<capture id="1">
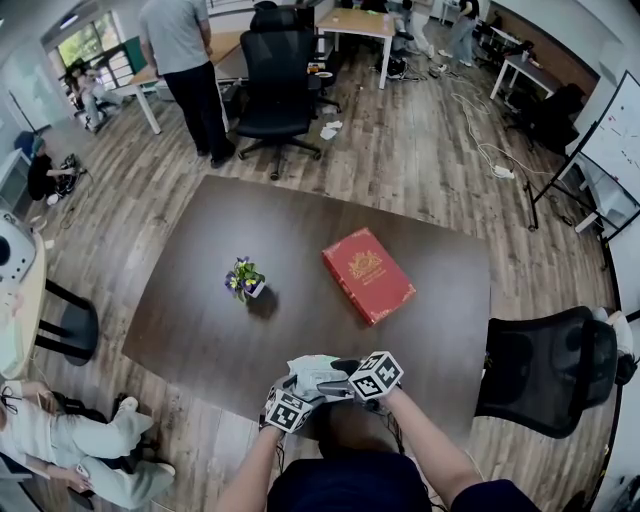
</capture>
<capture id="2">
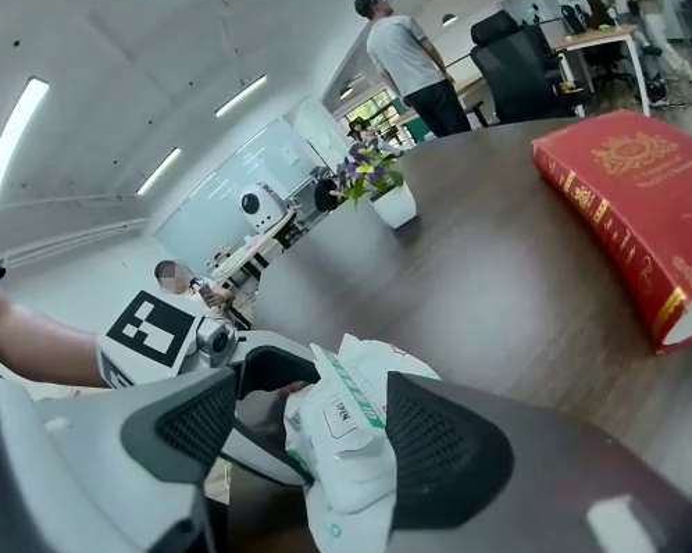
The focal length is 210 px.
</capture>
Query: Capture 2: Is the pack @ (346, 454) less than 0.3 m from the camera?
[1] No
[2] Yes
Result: [2] Yes
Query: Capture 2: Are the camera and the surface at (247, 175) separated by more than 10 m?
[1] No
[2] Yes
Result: [1] No
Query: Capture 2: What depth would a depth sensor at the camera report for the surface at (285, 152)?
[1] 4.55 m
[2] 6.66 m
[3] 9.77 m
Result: [1] 4.55 m
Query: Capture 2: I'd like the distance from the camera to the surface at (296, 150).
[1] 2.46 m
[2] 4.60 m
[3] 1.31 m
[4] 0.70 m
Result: [2] 4.60 m
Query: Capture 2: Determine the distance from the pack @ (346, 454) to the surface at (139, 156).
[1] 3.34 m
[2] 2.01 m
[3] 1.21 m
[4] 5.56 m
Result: [4] 5.56 m
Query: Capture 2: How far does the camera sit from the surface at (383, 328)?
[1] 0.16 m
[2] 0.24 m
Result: [2] 0.24 m
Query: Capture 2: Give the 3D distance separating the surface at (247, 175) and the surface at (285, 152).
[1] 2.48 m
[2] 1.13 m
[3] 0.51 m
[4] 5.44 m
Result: [2] 1.13 m
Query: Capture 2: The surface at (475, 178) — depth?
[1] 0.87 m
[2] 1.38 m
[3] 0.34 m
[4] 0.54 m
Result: [3] 0.34 m
